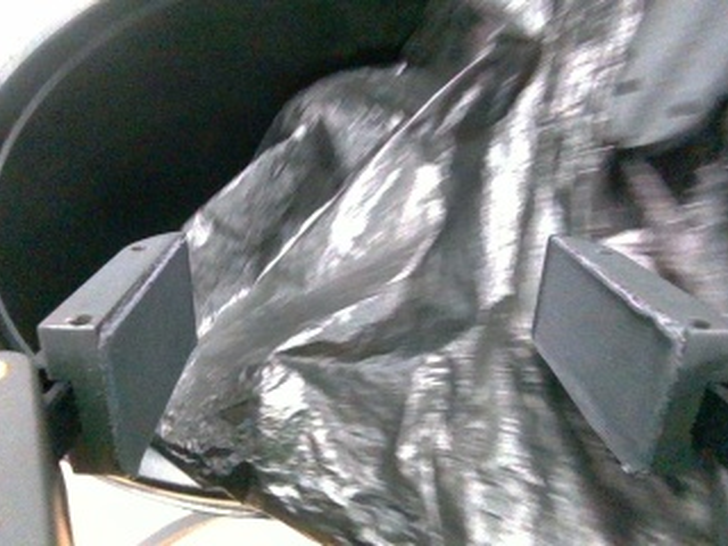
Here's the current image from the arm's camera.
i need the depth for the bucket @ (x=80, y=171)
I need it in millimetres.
It's about 208 millimetres away.
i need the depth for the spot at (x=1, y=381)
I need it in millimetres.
It's about 60 millimetres away.
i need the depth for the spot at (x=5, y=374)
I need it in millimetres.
It's about 61 millimetres away.
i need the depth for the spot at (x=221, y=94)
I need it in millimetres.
It's about 253 millimetres away.
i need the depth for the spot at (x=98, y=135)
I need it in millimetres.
It's about 215 millimetres away.
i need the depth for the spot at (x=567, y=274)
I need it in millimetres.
It's about 97 millimetres away.
